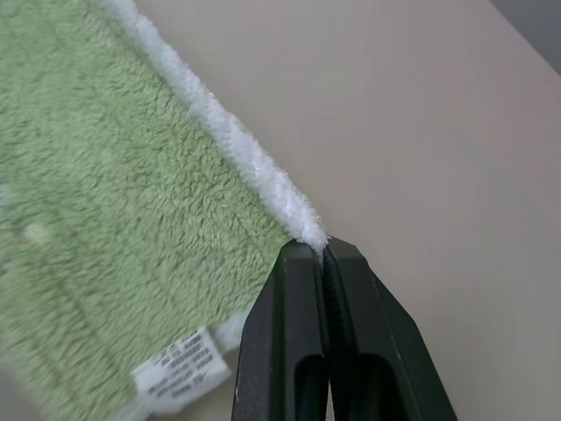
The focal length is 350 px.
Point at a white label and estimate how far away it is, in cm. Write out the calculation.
Location: (180, 361)
Edges: (139, 399), (219, 350)
Apparent span = sqrt((219 - 139)**2 + (399 - 350)**2) = 94 px
True span ~ 2.5 cm
Distance from the camera = focal length * true span / apparent span = 350 * 2.5 / 94 = 9.3 cm
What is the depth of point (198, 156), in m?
0.11
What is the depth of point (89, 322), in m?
0.10
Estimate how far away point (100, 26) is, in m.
0.13
